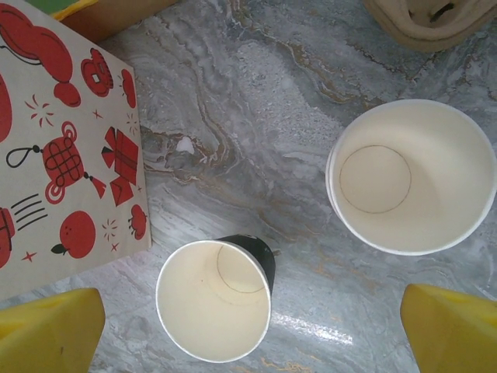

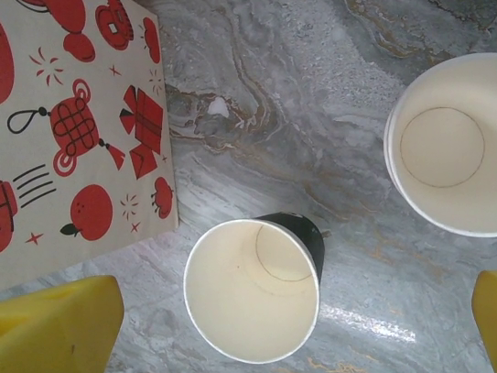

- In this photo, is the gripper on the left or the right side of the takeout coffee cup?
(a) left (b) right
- (a)
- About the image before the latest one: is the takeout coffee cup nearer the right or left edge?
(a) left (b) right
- (b)
